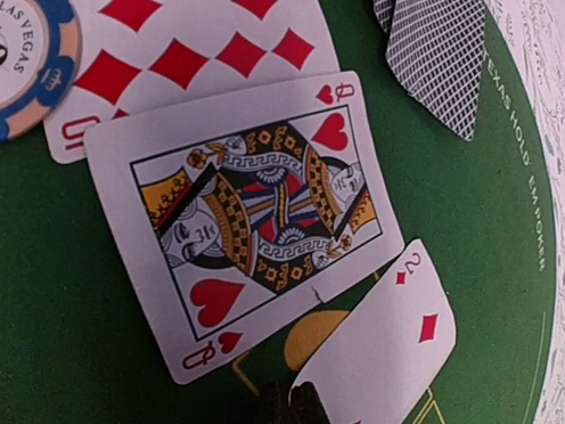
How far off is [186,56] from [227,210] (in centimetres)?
3.8

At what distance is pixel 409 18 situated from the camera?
0.131 metres

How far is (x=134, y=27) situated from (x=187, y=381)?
0.082 metres

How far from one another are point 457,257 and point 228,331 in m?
0.111

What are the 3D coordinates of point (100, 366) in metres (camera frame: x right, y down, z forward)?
(-0.038, 0.033, 0.072)

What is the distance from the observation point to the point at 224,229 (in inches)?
3.53

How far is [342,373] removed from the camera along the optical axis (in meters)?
0.113

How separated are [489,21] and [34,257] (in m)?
0.260

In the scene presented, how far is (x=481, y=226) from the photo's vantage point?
17.2 cm

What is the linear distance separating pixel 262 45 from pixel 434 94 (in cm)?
8.0

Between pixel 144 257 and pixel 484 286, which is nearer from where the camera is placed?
pixel 144 257

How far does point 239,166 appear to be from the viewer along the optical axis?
0.304ft

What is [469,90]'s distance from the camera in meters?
0.153

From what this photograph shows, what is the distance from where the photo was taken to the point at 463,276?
15.9 cm

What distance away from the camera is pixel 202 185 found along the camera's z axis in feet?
0.284

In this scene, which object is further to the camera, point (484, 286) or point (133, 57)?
point (484, 286)

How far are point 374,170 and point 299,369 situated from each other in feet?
0.216

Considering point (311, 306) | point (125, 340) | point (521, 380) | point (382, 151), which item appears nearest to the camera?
point (125, 340)

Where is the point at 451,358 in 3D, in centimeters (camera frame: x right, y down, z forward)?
(7.5, 6.6, 15.4)

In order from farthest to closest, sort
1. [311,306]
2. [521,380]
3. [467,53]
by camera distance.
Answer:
1. [521,380]
2. [467,53]
3. [311,306]

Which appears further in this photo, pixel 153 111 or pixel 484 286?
pixel 484 286

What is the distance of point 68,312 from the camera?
0.226 feet

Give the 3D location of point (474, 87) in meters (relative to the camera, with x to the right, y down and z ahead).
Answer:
(0.087, -0.056, 0.154)
